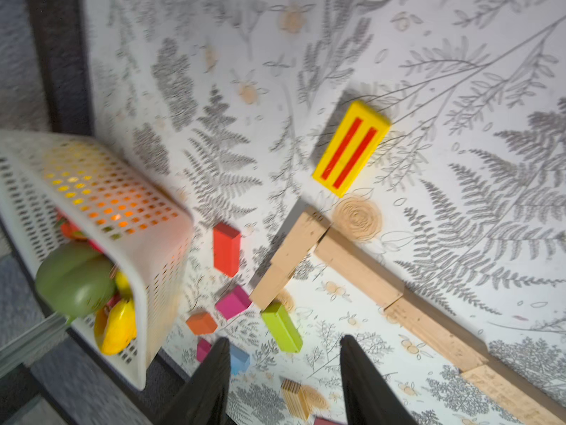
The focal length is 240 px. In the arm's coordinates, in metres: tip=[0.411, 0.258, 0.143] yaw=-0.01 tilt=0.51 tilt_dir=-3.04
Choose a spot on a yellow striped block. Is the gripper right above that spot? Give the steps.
Yellow striped block: at (351, 147)
Where the gripper would land: (361, 209)
Offset right in the picture ≈ -0.011 m
Offset up in the picture ≈ 0.048 m
Picture right, in the arm's axes = (cos(yaw), sin(yaw)) = (cos(-0.01), sin(-0.01)) = (1.000, -0.010)
Picture up, in the arm's axes = (-sin(yaw), cos(yaw)) = (0.010, 1.000)
Move = offset right × picture right + offset up × picture up = -0.011 × (1.000, -0.010) + 0.048 × (0.010, 1.000) = (-0.011, 0.048) m
Goal = tip + move = (0.411, 0.258) + (-0.011, 0.048) = (0.400, 0.306) m
Distance to move = √((-0.011)² + 0.048²) = 0.049 m
Lined up (within 0.02 m)? 0.049 ≥ 0.02, so no
